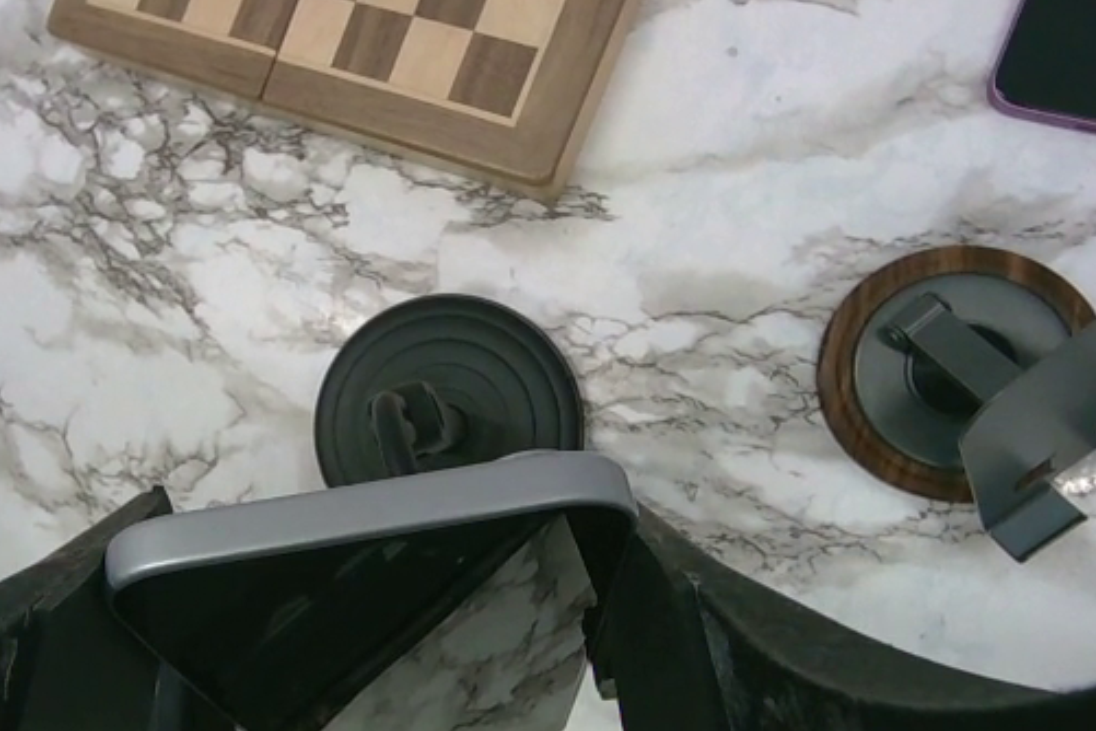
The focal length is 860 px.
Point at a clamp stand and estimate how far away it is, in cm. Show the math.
Position in the image: (453, 381)
Endpoints: (318, 401), (566, 363)
Size in pixels = sqrt((566 - 318)^2 + (401 - 363)^2) = 251 px
Real size ≈ 10.8 cm
Depth = focal length * real size / size in pixels = 860 * 10.8 / 251 = 37.0 cm
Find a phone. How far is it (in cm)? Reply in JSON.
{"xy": [1057, 71], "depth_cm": 30.4}
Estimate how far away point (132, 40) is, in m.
0.425
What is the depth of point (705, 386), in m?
0.345
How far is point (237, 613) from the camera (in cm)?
12.4
